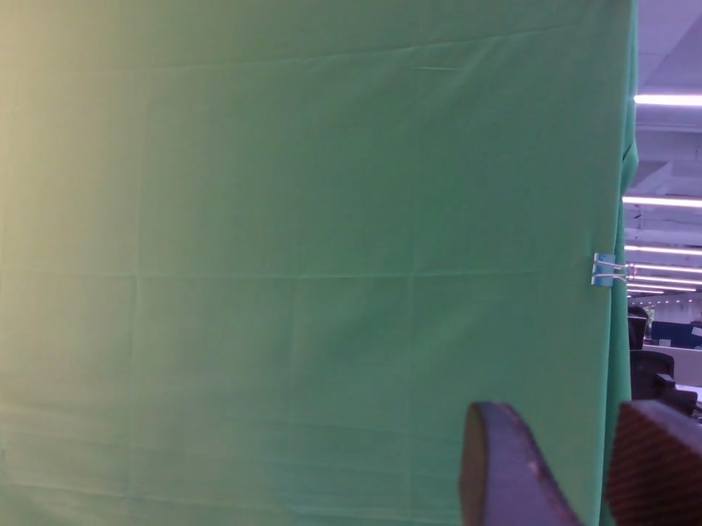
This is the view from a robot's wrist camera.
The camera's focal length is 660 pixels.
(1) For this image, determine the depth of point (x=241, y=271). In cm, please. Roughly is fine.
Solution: 77 centimetres
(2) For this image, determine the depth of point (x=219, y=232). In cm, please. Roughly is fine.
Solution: 78 centimetres
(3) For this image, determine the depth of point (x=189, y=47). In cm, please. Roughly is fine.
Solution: 82 centimetres
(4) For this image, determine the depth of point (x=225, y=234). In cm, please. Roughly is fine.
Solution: 78 centimetres
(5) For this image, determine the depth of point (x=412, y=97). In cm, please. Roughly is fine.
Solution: 75 centimetres
